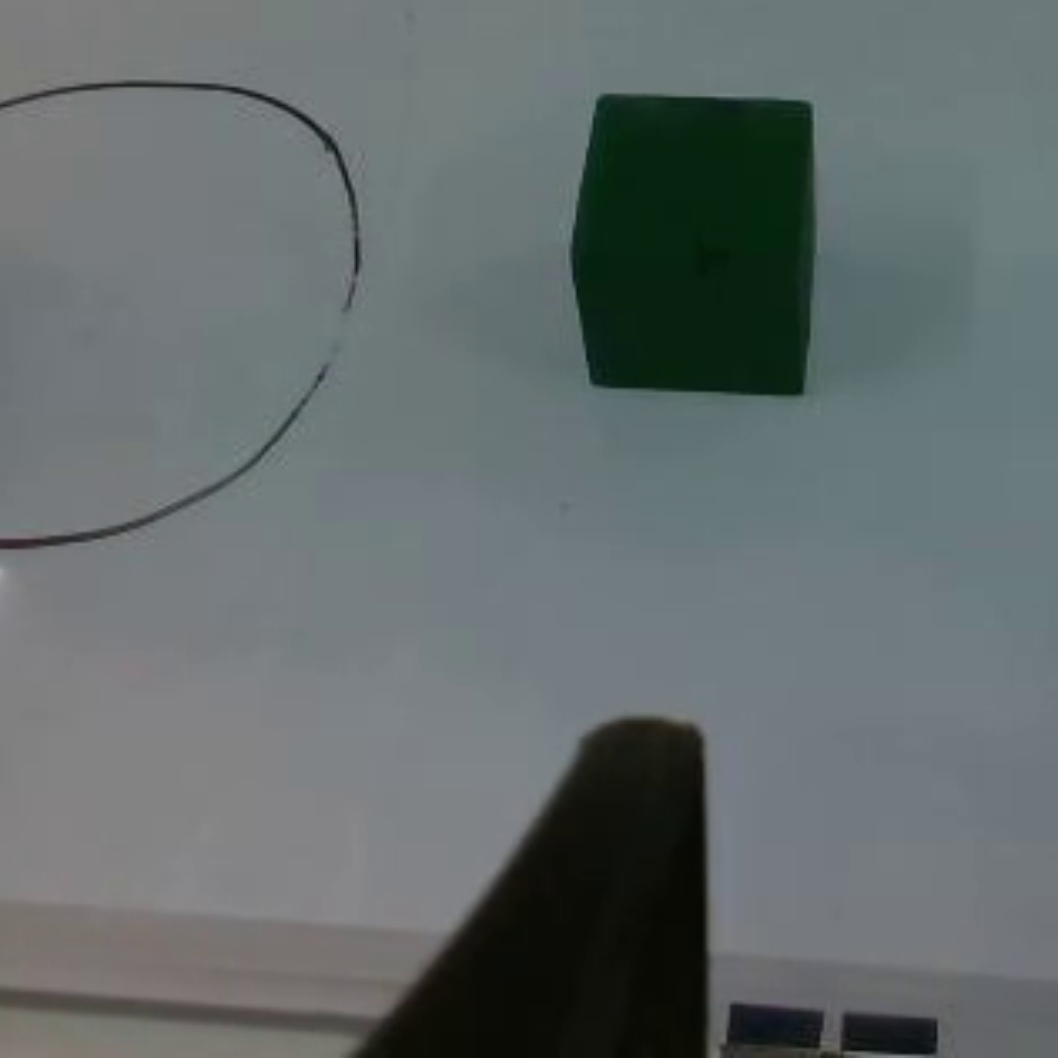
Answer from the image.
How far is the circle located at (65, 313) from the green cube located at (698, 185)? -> roughly 16.6 cm
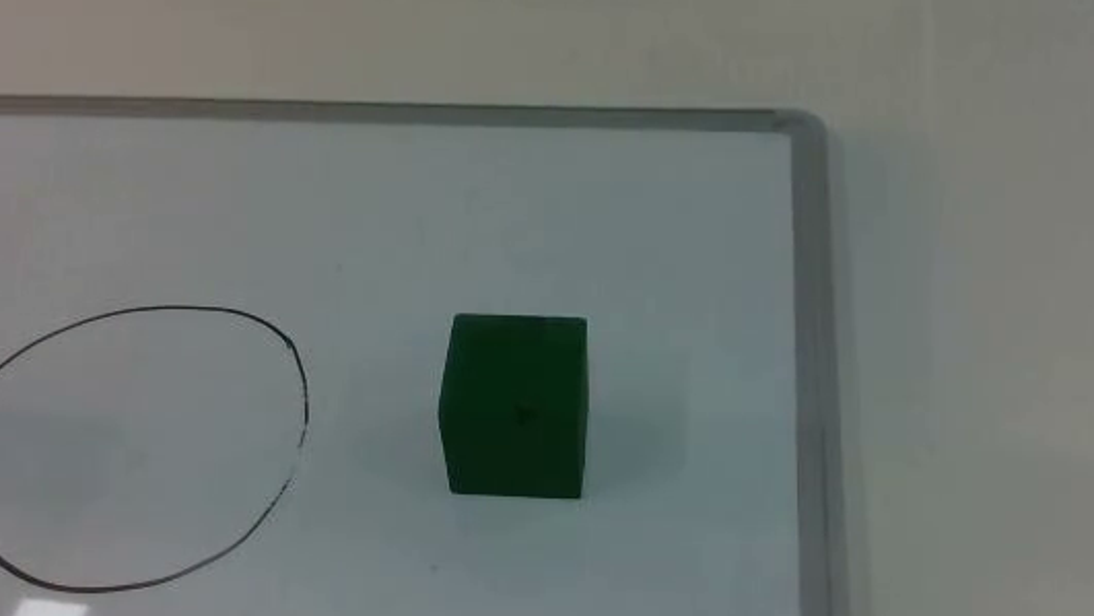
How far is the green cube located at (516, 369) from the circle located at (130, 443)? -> roughly 16.5 cm
